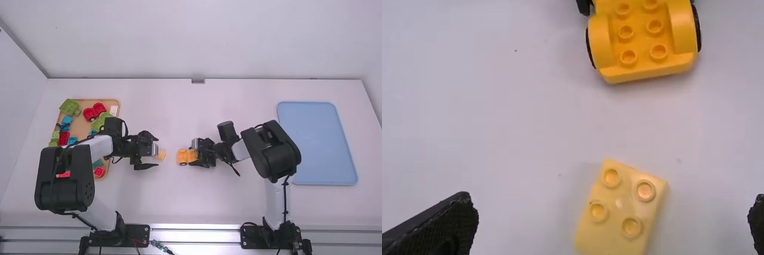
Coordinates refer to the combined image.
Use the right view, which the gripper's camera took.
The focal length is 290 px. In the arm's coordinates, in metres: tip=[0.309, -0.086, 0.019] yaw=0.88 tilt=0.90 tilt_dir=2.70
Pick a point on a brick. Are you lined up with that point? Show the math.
Brick: pixel (621, 219)
Spot straight below the gripper: (637, 214)
Gap right in the picture ≈ -0.007 m
Gap up in the picture ≈ -0.002 m
Picture right, in the arm's axes = (cos(yaw), sin(yaw)) = (cos(0.88), sin(0.88)) = (0.637, 0.771)
Picture up, in the arm's axes = (-sin(yaw), cos(yaw)) = (-0.771, 0.637)
Move = gap right * picture right + gap up * picture up = -0.007 * (0.637, 0.771) + (-0.002) * (-0.771, 0.637) = (-0.003, -0.007) m
New position = tip + move = (0.309, -0.086) + (-0.003, -0.007) = (0.306, -0.093) m
Distance to move = sqrt((-0.003)^2 + (-0.007)^2) = 0.008 m
Lined up (within 0.02 m)? 0.008 < 0.02, so yes
